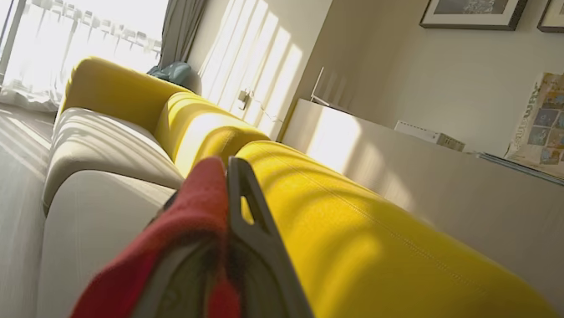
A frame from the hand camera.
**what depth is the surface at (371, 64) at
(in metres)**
approx. 2.16 metres

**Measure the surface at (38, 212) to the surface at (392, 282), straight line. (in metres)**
approx. 1.58 metres

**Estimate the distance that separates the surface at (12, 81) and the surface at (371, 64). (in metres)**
approx. 2.90 metres

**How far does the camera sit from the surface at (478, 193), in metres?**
approx. 1.23 metres

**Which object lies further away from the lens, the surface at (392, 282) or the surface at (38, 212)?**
the surface at (38, 212)

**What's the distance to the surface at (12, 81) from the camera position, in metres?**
approx. 3.18 metres

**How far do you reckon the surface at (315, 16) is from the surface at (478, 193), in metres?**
approx. 1.27 metres

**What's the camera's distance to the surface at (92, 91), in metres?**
approx. 2.60 metres

